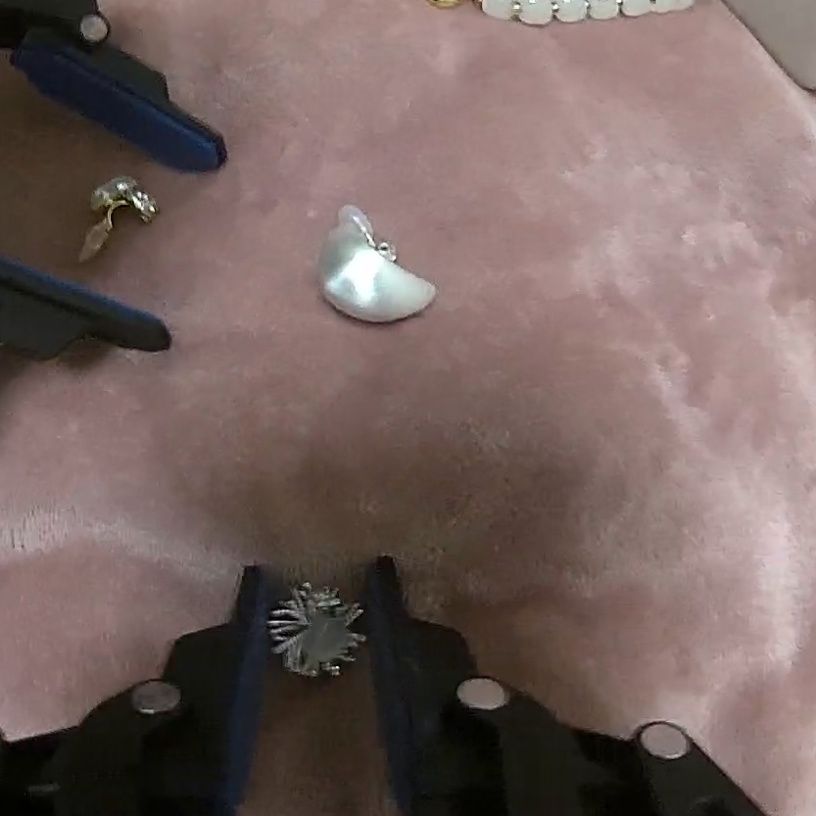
grip width for the spiky silver brooch: 0.018 metres
